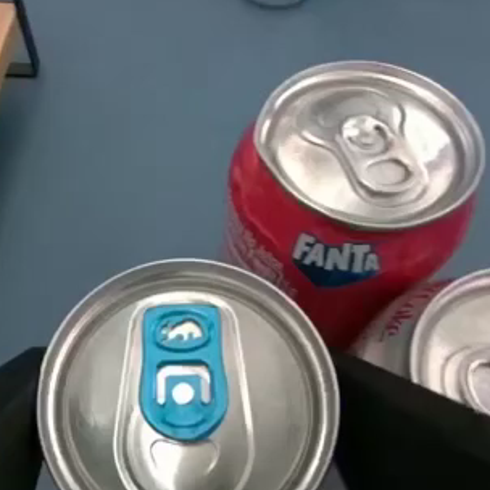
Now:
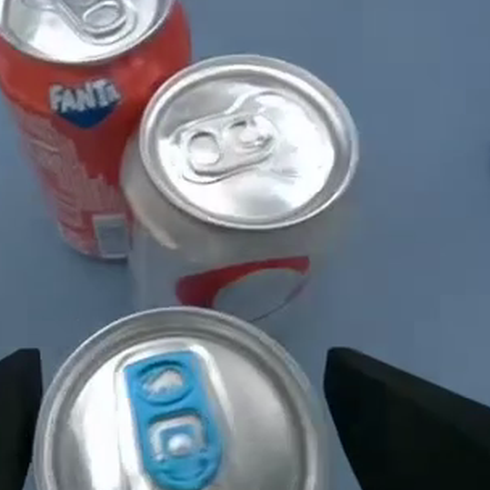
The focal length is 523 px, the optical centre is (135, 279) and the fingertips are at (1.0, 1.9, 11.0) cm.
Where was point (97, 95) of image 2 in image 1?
[353, 260]
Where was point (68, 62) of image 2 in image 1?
[331, 214]
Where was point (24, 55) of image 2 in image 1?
[281, 188]
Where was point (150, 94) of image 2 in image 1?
[418, 276]
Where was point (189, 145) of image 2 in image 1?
[472, 373]
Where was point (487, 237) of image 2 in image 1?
out of view
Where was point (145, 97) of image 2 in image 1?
[408, 276]
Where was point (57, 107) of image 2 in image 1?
[299, 256]
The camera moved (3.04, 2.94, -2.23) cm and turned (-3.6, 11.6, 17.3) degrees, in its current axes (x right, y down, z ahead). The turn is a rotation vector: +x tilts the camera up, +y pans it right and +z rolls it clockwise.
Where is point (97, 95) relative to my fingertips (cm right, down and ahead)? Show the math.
In image 1: (353, 260)
Lens distortion: small
With the camera's turn undone = (353, 260) rotated by (3.6, -11.6, -17.3) degrees = (220, 184)
Disparity in x = 220 - 97 = 123 px
Pixels from centre = 220 - 135 = 85 px
Depth = (focal length × move right - pixels from centre × move ahead) / disparity = (523 × 3.04 - 85 × (-2.23)) / 123 = (1589.92 - (-189.55)) / 123 = 1779.47 / 123 = 14.5 cm
Right of the camera = (x - centre x) × depth / focal length = (97 - 135) × 14.5 / 523 = -1.1 cm
Down from the camera = (y - centre y) × depth / focal length = (95 - 279) × 14.5 / 523 = -5.1 cm
Offset = (right, down, depth) - fingertips = (-1.1, -5.1, 14.5) - (1.0, 1.9, 11.0) = (-2.1, -7.0, 3.5) cm
Would closing now pinch that exact spot? no
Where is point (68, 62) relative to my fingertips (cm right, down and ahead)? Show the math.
In image 1: (331, 214)
Lens distortion: small
With the camera's turn undone = (331, 214) rotated by (3.6, -11.6, -17.3) degrees = (189, 147)
Disparity in x = 189 - 68 = 121 px
Pixels from centre = 189 - 135 = 54 px
Depth = (focal length × move right - pixels from centre × move ahead) / disparity = (523 × 3.04 - 54 × (-2.23)) / 121 = (1589.92 - (-120.42)) / 121 = 1710.34 / 121 = 14.1 cm
Right of the camera = (x - centre x) × depth / focal length = (68 - 135) × 14.1 / 523 = -1.8 cm
Down from the camera = (y - centre y) × depth / focal length = (62 - 279) × 14.1 / 523 = -5.9 cm
Offset = (right, down, depth) - fingertips = (-1.8, -5.9, 14.1) - (1.0, 1.9, 11.0) = (-2.8, -7.8, 3.1) cm
Would closing now pinch that exact spot? no
